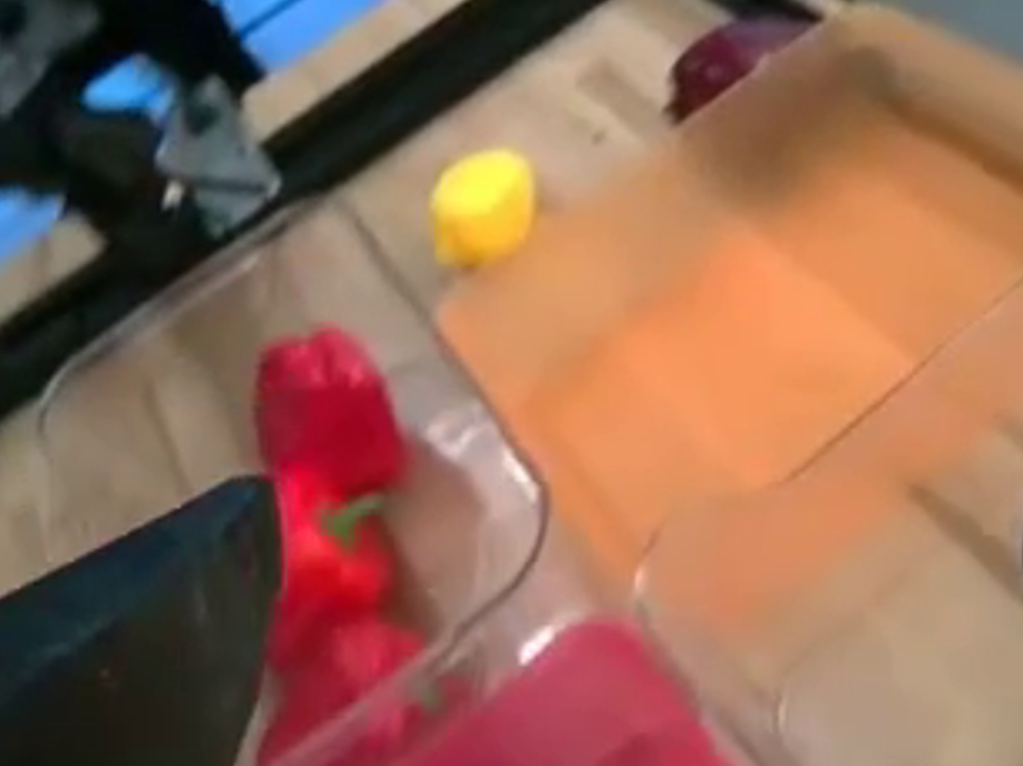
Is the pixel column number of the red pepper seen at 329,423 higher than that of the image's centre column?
no
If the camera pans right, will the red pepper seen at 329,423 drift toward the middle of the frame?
no
